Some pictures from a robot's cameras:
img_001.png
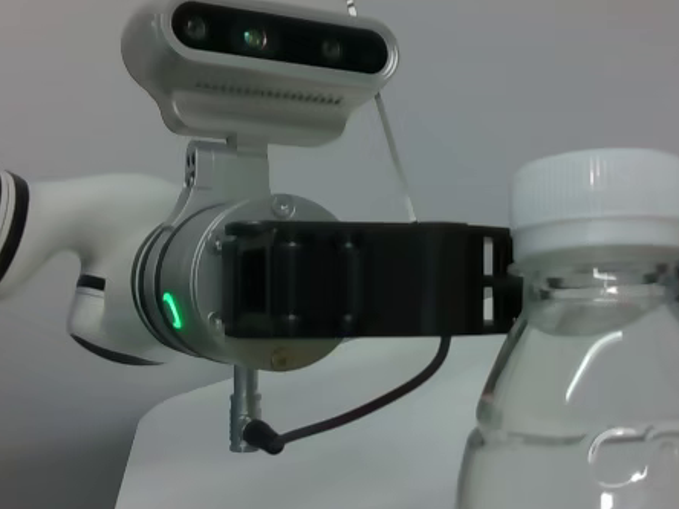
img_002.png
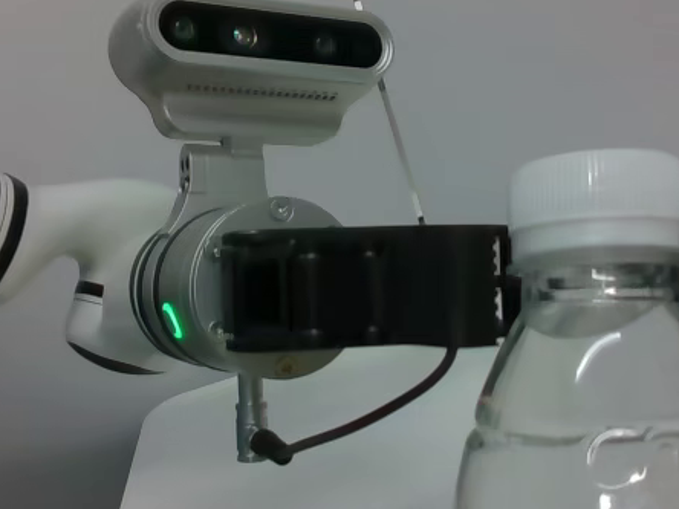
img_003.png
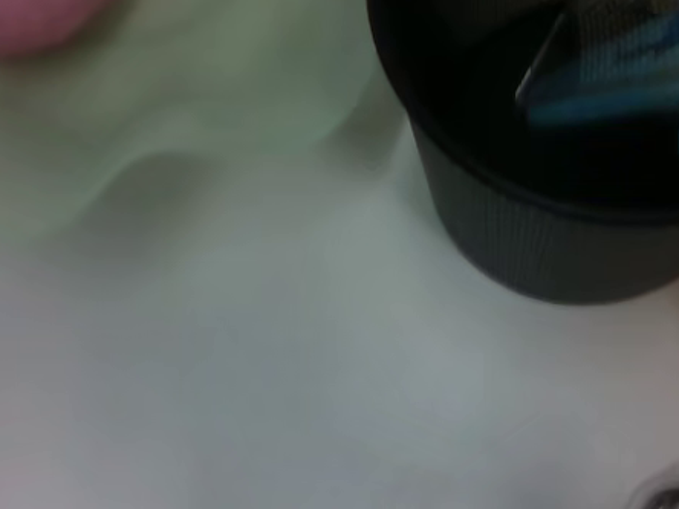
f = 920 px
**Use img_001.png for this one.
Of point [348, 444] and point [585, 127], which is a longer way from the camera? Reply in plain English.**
Of the pair point [348, 444] and point [585, 127], the one farther out is point [585, 127].

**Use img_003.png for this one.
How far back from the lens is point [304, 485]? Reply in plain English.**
In camera coordinates, point [304, 485] has a depth of 9.2 inches.

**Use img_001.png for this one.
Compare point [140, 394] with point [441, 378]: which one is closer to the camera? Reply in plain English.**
Of point [140, 394] and point [441, 378], the camera is closer to point [441, 378].

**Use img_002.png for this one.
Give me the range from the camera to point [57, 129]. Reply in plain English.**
The camera sees point [57, 129] at a depth of 25.6 inches.

